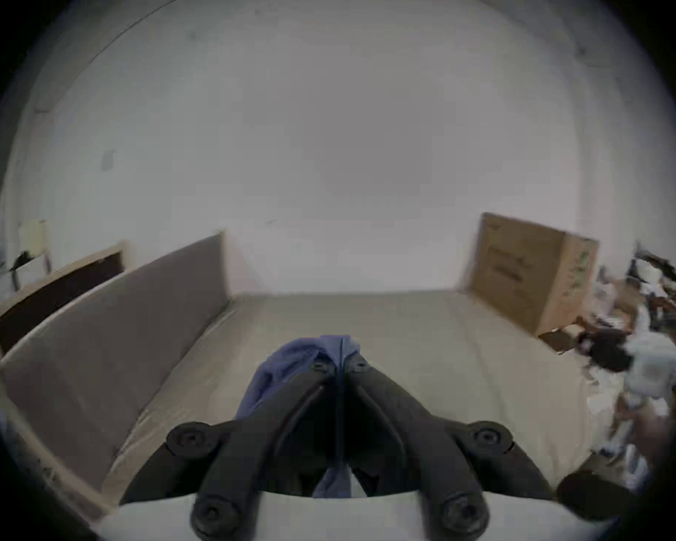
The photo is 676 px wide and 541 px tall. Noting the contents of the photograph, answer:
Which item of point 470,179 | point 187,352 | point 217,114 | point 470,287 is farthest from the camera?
point 470,287

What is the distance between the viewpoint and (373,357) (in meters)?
0.68

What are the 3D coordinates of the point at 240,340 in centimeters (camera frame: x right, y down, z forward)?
(-39.4, 28.2, 76.3)

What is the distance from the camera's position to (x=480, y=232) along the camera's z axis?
110.0 centimetres

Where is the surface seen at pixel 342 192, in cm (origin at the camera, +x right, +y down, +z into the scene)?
(2.1, -38.8, 99.8)

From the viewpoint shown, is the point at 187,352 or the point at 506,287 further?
the point at 506,287

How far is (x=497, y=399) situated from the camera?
0.43 meters

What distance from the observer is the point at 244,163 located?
0.92m

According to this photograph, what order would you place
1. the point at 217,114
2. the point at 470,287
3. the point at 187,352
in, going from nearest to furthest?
the point at 187,352
the point at 217,114
the point at 470,287

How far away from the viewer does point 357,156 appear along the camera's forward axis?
94.1 centimetres

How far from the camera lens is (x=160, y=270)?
1.777 ft

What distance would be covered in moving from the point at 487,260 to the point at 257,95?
158.2cm

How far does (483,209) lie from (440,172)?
375 millimetres

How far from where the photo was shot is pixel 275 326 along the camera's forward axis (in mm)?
871

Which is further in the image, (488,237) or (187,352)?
(488,237)

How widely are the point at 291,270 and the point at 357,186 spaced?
561 millimetres

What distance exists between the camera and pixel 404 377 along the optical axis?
0.58 metres

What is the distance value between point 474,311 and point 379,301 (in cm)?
51.6

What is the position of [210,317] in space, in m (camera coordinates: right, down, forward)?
(-0.595, 0.222, 0.857)

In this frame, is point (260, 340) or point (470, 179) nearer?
point (260, 340)

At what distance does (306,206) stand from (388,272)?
22.26 inches

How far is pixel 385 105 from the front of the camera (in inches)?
33.35

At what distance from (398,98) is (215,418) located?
150.8 centimetres
